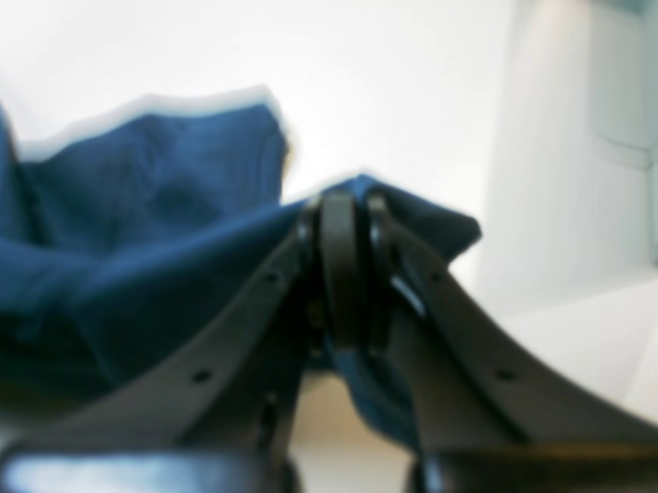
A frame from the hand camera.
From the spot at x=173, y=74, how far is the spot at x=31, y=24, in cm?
13.4

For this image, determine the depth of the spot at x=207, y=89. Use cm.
33.1

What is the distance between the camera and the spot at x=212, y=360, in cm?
6.3

